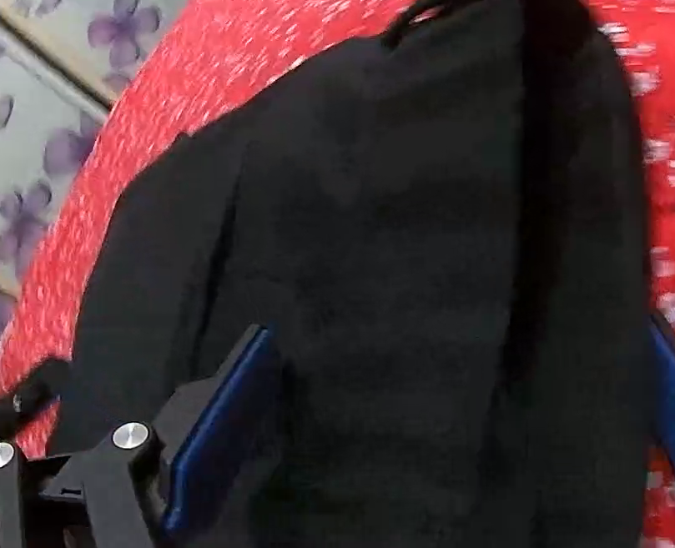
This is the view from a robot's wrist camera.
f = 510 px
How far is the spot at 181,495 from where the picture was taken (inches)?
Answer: 3.2
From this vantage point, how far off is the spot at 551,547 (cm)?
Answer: 9.8
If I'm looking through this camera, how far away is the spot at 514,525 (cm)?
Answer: 10.4
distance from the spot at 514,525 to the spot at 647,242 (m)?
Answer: 0.077
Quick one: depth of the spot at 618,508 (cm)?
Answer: 9.3
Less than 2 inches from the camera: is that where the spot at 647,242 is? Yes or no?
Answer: no
